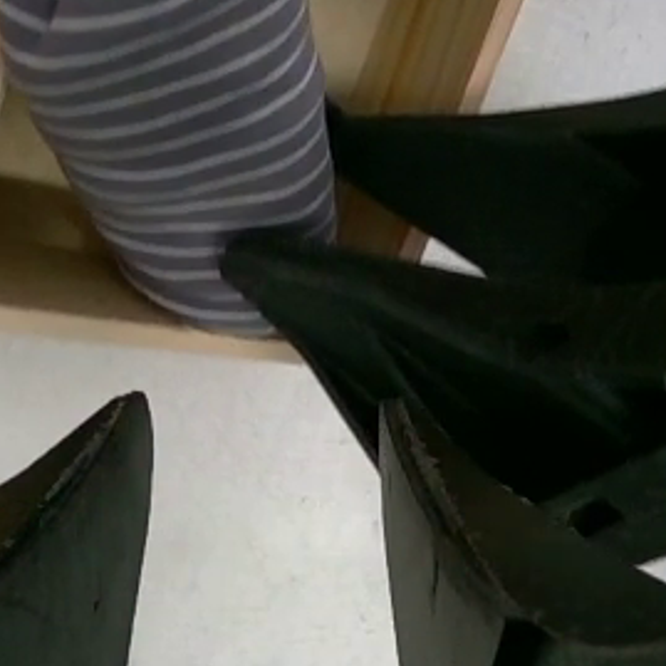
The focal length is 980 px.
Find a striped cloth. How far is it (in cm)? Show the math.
Pixel: (154, 30)
Endpoints: (11, 82), (310, 34)
Apparent size = √((310 - 11)² + (82 - 34)²) = 303 px
True size ≈ 5.7 cm
Depth = focal length · true size / apparent size = 980 · 5.7 / 303 = 18.4 cm
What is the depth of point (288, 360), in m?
0.248
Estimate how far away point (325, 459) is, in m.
0.334
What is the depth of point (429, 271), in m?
0.183
